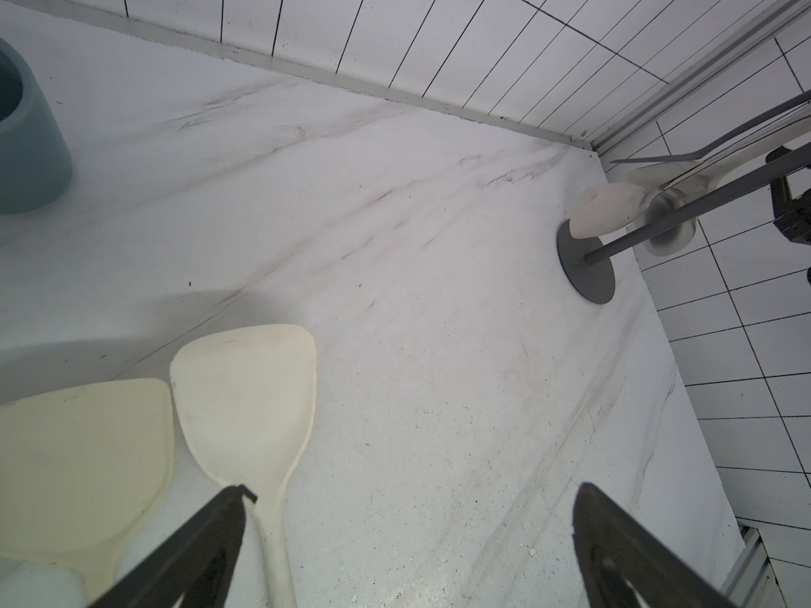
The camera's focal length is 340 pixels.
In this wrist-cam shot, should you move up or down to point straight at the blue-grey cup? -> It has to go up to point at the blue-grey cup.
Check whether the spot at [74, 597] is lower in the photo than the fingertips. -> Yes.
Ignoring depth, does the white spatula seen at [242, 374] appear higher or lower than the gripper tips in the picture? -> The white spatula seen at [242, 374] is higher in the picture.
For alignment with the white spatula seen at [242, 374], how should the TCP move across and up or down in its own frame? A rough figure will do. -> To line the gripper up with the white spatula seen at [242, 374] in its own frame, it should move 10 centimeters to the left and 5 centimeters down.
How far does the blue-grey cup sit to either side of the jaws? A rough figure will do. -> It comes to 20 centimeters to the left.
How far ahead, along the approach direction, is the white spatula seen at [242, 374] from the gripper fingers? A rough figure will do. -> It's 12 centimeters.
